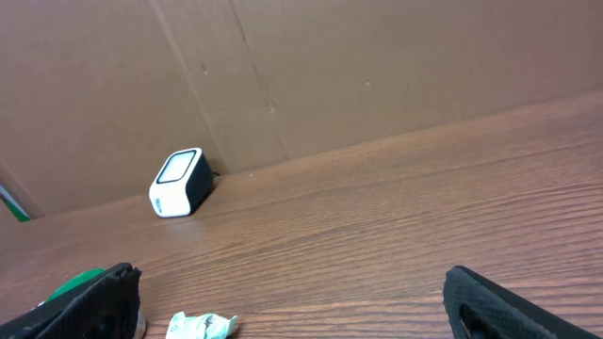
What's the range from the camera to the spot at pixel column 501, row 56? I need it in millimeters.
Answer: I'd say 520 millimeters.
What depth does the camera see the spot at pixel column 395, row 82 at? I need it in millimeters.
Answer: Estimated at 564 millimeters.
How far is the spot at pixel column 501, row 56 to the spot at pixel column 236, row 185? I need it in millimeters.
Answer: Estimated: 540 millimeters.
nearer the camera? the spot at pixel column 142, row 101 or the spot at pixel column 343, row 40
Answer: the spot at pixel column 343, row 40
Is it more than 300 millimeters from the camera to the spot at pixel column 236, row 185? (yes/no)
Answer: Yes.
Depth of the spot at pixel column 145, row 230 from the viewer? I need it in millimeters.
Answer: Roughly 578 millimeters.
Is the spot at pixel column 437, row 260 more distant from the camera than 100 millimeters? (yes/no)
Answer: Yes.
